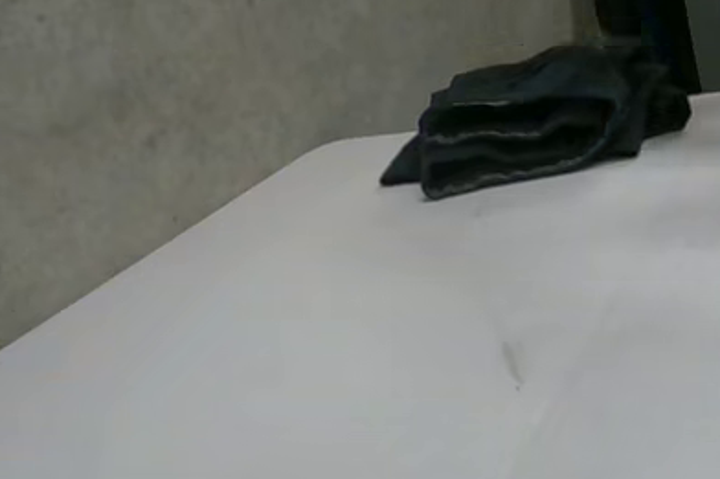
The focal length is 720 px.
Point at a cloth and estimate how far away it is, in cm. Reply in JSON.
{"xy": [561, 111], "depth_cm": 61.2}
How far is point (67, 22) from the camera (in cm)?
71.6
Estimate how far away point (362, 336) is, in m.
0.47
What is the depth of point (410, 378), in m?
0.41
